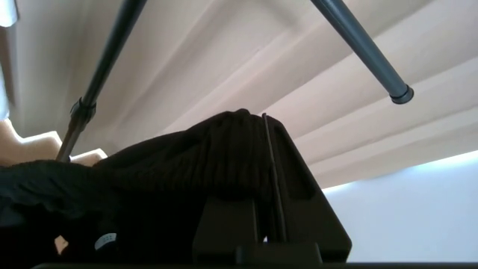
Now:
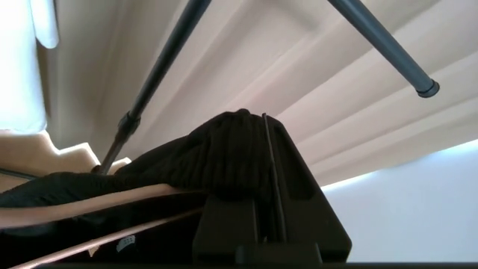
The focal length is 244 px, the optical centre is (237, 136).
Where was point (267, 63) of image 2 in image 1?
[244, 59]
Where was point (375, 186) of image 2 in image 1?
[351, 193]
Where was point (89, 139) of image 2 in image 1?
[57, 127]
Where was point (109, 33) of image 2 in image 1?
[75, 13]
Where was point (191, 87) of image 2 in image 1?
[166, 79]
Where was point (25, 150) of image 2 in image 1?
out of view
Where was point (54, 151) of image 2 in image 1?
[17, 139]
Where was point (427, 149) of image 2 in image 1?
[404, 159]
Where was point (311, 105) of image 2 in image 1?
[290, 107]
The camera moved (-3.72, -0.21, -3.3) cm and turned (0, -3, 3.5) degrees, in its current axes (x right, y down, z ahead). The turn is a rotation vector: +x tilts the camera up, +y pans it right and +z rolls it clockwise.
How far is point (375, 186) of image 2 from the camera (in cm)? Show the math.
In image 1: (351, 193)
Lens distortion: small
Without the rotation = (351, 193) rotated by (0, 3, -3.5) degrees = (370, 187)
Shift in x = 370 − 375 = -5 px, too small to triangulate
Depth ≈ 101.5 cm
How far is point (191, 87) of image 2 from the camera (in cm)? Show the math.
In image 1: (166, 79)
Lens distortion: small
Without the rotation = (166, 79) rotated by (0, 3, -3.5) degrees = (176, 84)
Shift in x = 176 − 191 = -15 px
Pixels from centre = 176 − 237 = -61 px
Depth = (focal length × move right − pixels from centre × move ahead) ÷ shift = (244 × (-3.72) − (-61) × (-3.3)) ÷ (-15) = (-907.68 − 201.3) ÷ (-15) = -1108.98 ÷ (-15) = 73.9 cm
